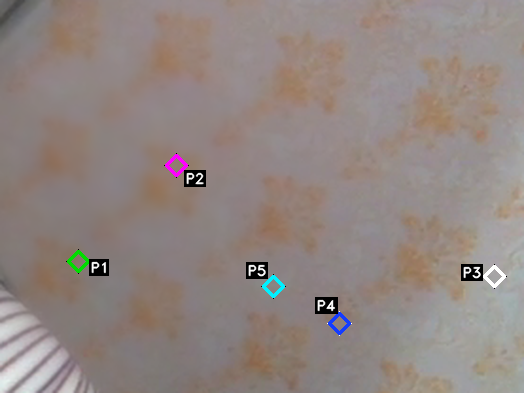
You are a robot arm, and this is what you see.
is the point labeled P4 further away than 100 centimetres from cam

no

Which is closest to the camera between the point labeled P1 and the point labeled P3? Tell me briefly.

I'd say the point labeled P3.

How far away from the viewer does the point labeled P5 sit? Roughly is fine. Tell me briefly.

The point labeled P5 sits about 51 centimetres away.

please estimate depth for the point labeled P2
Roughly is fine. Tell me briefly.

Its depth is about 53 centimetres.

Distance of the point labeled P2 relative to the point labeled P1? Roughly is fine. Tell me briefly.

Just about 11 centimetres.

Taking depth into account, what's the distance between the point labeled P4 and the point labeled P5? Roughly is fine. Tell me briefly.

Around 5 centimetres.

